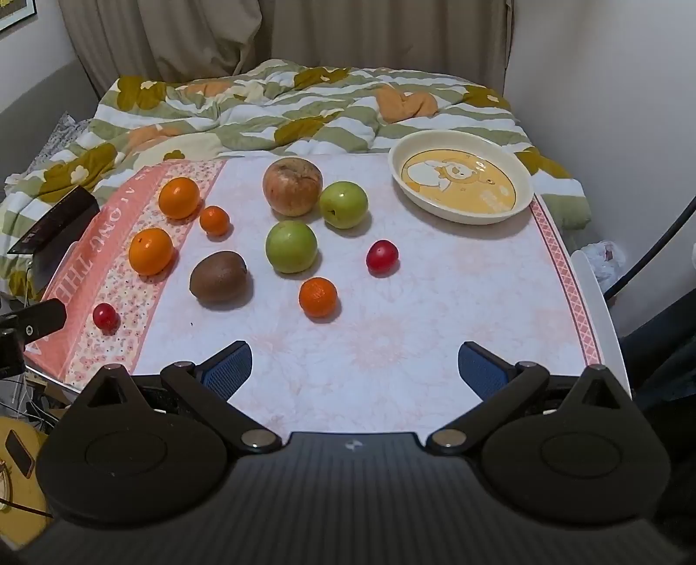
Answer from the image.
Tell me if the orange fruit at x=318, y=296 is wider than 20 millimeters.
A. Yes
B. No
A.
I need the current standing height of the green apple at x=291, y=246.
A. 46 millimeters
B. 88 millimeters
A.
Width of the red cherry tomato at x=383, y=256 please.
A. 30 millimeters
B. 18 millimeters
A.
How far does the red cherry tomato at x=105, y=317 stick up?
24 millimeters
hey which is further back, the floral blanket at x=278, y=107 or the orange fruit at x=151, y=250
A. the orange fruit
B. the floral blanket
B.
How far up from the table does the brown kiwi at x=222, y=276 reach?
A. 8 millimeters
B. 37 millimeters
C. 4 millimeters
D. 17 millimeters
B.
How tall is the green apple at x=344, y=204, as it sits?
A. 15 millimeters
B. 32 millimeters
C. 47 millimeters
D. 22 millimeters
C.
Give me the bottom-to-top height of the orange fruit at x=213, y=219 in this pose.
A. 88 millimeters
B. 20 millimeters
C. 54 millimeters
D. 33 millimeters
D.
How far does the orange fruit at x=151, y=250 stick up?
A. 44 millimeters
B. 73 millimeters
A.
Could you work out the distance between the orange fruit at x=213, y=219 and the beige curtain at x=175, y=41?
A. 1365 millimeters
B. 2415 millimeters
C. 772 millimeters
A.
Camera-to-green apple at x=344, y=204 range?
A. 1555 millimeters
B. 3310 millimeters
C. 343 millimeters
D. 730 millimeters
C.
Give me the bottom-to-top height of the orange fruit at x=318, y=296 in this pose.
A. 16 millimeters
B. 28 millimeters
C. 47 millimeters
B.
